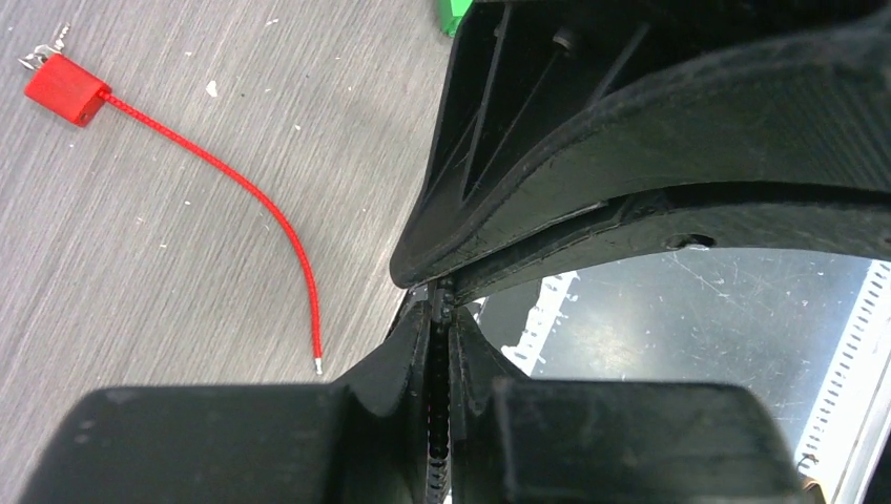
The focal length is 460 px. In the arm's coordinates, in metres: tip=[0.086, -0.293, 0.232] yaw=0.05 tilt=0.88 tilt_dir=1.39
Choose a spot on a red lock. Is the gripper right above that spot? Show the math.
Red lock: pixel (63, 88)
Spot straight below the gripper: (368, 270)
Gap right in the image ~ -0.192 m
Gap up in the image ~ 0.120 m
Image right, in the arm's axes = (cos(yaw), sin(yaw)) = (cos(0.05), sin(0.05)) = (0.999, 0.050)
Image up, in the arm's axes = (-sin(yaw), cos(yaw)) = (-0.050, 0.999)
Move = gap right * image right + gap up * image up = -0.192 * (0.999, 0.050) + 0.120 * (-0.050, 0.999) = (-0.198, 0.110) m
Target = tip + move = (0.086, -0.293) + (-0.198, 0.110) = (-0.112, -0.183) m
Distance to move = sqrt((-0.198)**2 + 0.110**2) = 0.227 m
Lined up (within 0.02 m)? 0.227 >= 0.02, so no
